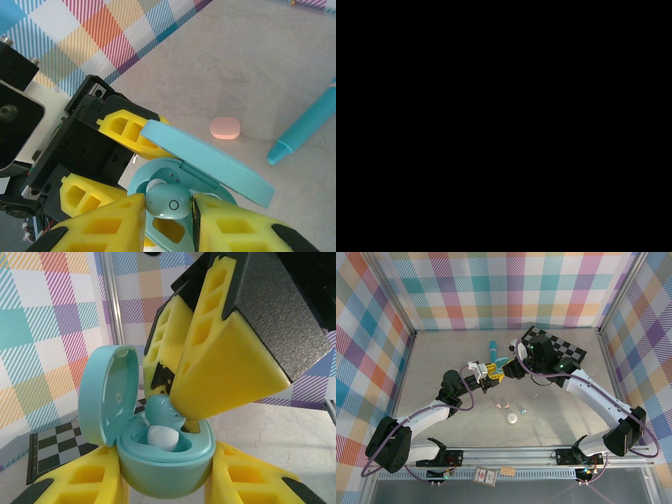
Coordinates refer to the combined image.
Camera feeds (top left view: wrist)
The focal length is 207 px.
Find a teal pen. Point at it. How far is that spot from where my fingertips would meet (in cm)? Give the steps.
Where the fingertips would meet: at (168, 204), depth ≈ 9.3 cm
Teal pen: at (307, 129), depth ≈ 33.4 cm
Ahead = object depth - fingertip depth = 33.4 - 9.3 = 24.1 cm
Right of the fingertips ≈ 23.1 cm
Down from the fingertips ≈ -3.2 cm
Distance = √(ahead² + right² + down²) = √(24.1² + 23.1² + (-3.2)²) = 33.5 cm
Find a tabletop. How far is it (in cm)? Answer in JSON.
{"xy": [252, 63], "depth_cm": 47.8}
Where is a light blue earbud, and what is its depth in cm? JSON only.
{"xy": [168, 203], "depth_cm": 8.5}
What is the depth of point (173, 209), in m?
0.09
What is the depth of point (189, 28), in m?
0.64
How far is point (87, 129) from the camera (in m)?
0.15
